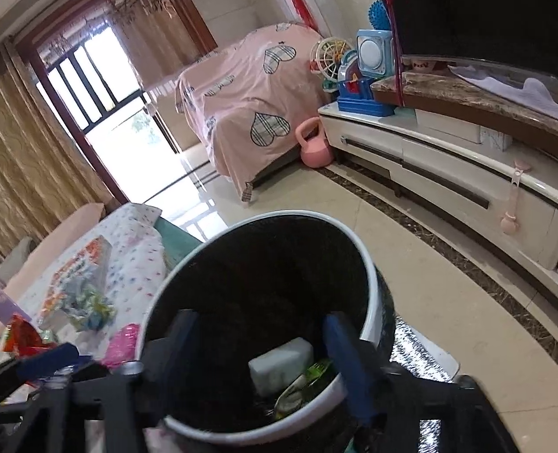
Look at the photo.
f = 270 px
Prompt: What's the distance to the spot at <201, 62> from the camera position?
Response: Roughly 170 centimetres

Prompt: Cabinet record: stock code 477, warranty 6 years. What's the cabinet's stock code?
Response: The cabinet's stock code is 477.

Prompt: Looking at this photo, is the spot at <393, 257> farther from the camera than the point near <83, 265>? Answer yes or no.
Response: Yes

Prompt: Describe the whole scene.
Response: A round black bin stands in the foreground of a tiled living room, with blurred dark gripper fingers in front of it. On the left are a cluttered table and a curtained window, and at the back is something draped in a pink patterned cover. A long white cabinet with a dark screen above it runs along the right side.

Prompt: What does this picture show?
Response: A gripper is held over a black bin with a pale rim and a few items inside, in a bright living room.

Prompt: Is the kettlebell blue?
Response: No, the kettlebell is pink.

